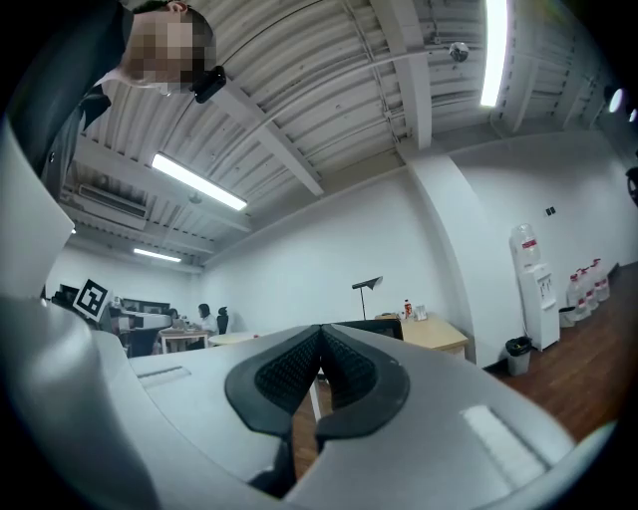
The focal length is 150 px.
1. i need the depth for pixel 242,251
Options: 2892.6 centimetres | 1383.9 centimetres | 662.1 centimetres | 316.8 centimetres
316.8 centimetres
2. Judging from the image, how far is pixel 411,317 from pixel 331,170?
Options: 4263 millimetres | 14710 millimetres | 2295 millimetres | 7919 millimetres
2295 millimetres
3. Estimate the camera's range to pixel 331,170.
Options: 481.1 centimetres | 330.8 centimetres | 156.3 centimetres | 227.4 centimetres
227.4 centimetres
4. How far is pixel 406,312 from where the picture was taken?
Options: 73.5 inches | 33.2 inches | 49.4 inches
49.4 inches
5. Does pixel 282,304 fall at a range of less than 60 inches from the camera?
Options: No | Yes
No
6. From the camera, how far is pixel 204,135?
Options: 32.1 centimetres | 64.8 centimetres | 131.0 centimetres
131.0 centimetres
